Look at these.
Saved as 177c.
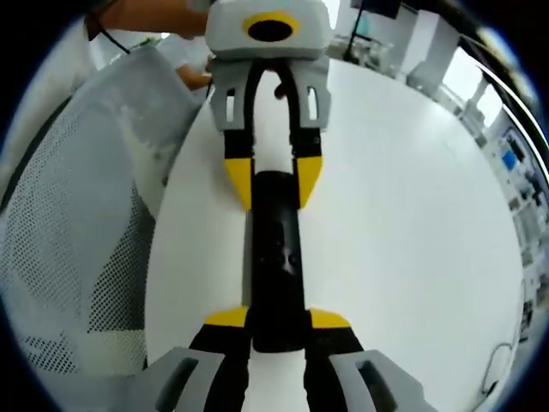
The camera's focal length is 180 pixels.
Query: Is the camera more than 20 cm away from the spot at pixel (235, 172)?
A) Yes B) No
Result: B)
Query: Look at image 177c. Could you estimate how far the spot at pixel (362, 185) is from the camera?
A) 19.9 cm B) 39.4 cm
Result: A)
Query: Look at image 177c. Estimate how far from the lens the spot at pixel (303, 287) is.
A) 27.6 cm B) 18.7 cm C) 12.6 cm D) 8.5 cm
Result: C)
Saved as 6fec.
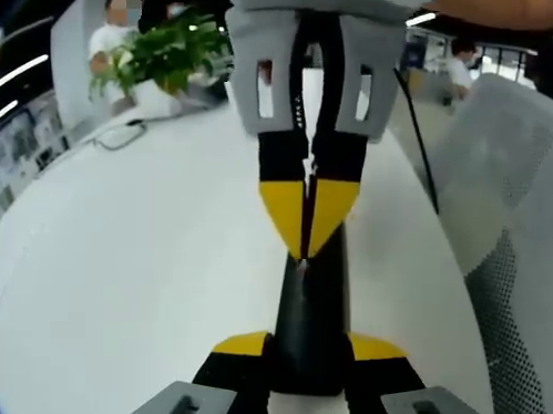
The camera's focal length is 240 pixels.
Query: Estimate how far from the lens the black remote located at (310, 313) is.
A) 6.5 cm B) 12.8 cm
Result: B)
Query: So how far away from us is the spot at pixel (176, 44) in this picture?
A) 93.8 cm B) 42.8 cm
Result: B)
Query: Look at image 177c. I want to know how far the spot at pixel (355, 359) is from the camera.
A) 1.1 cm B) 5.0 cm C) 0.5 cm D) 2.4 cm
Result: B)
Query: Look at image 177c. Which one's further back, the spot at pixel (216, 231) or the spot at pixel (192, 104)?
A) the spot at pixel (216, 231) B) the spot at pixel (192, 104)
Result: B)
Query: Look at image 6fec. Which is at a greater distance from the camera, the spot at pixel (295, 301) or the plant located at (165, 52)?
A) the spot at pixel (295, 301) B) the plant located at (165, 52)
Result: B)
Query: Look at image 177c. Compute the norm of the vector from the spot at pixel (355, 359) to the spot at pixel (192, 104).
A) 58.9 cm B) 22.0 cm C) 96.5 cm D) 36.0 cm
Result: D)
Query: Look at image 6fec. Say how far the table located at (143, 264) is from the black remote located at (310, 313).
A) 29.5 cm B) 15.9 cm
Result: B)
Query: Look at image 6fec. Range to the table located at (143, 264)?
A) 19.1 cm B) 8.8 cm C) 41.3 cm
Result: A)
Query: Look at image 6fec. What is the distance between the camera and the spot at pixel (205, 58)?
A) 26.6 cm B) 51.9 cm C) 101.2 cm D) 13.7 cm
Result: B)
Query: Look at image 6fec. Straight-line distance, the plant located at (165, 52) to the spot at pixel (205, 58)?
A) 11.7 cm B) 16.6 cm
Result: A)
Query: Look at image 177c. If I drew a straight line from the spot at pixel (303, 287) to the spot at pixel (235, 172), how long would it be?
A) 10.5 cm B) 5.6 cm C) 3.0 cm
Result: A)
